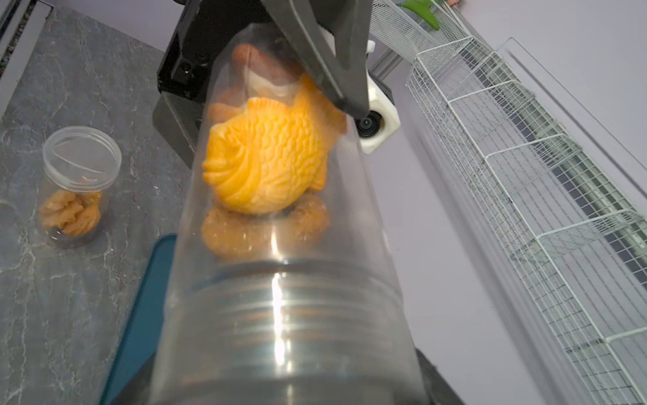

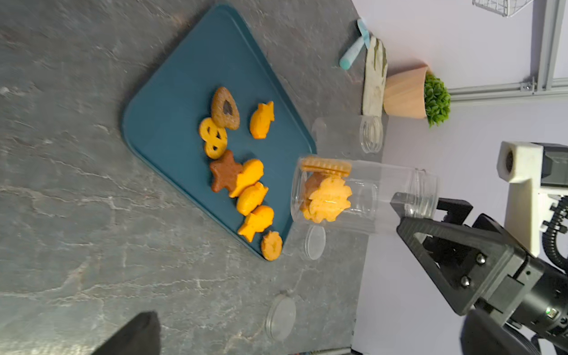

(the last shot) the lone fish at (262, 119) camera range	427 millimeters
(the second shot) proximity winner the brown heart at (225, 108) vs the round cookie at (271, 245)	The brown heart
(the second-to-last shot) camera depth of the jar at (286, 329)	67 millimeters
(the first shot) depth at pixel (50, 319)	303 millimeters
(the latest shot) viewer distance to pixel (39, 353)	269 millimeters
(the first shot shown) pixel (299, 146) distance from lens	90 millimeters
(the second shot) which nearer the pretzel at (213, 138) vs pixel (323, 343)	The pretzel at (213, 138)
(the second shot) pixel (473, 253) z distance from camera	218 millimeters
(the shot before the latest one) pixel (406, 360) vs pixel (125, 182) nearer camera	Pixel (406, 360)
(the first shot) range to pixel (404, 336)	79 millimeters
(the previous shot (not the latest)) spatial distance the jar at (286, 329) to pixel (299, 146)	45 millimeters
